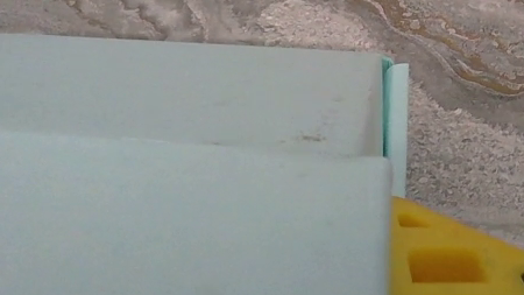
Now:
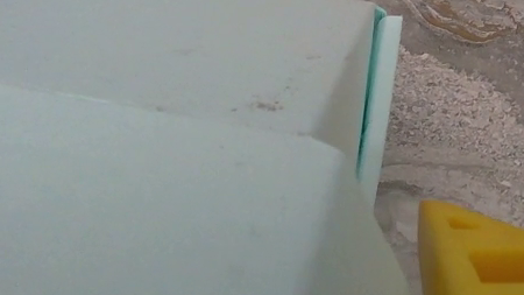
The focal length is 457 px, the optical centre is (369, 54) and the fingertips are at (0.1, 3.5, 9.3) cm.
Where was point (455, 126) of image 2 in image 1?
[493, 183]
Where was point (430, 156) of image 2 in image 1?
[469, 216]
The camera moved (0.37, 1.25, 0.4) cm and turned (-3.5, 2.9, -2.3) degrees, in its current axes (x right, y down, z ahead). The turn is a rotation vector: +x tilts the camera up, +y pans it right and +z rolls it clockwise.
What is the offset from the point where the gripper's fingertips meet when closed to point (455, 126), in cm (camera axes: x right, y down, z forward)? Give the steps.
In image 1: (493, 183)
Lens distortion: small
Corrected for the turn = (493, 183) rotated by (3.5, -2.9, 2.3) degrees = (462, 156)
Shift in y = 156 - 126 = 30 px
Pixels from centre = 156 - 54 = 102 px
Depth = (focal length * move down - pixels from centre * move ahead) / shift = (457 * 1.25 - 102 * 0.4) / 30 = (571.25 - 40.8) / 30 = 530.45 / 30 = 17.7 cm
Right of the camera = (x - centre x) * depth / focal length = (455 - 369) * 17.7 / 457 = 3.3 cm
Down from the camera = (y - centre y) * depth / focal length = (126 - 54) * 17.7 / 457 = 2.8 cm
From the fingertips = (right, down, depth) - fingertips = (3.3, 2.8, 17.7) - (0.1, 3.5, 9.3) = (3.2, -0.7, 8.4) cm
Would the fingertips close on that exact spot? no
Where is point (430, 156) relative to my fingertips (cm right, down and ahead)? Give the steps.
In image 1: (469, 216)
Lens distortion: small
Corrected for the turn = (469, 216) rotated by (3.5, -2.9, 2.3) degrees = (437, 187)
Shift in y = 187 - 156 = 31 px
Pixels from centre = 187 - 54 = 133 px
Depth = (focal length * move down - pixels from centre * move ahead) / shift = (457 * 1.25 - 133 * 0.4) / 31 = (571.25 - 53.2) / 31 = 518.05 / 31 = 16.7 cm
Right of the camera = (x - centre x) * depth / focal length = (430 - 369) * 16.7 / 457 = 2.2 cm
Down from the camera = (y - centre y) * depth / focal length = (156 - 54) * 16.7 / 457 = 3.7 cm
From the fingertips = (right, down, depth) - fingertips = (2.2, 3.7, 16.7) - (0.1, 3.5, 9.3) = (2.1, 0.2, 7.4) cm
Would the fingertips close on that exact spot? no
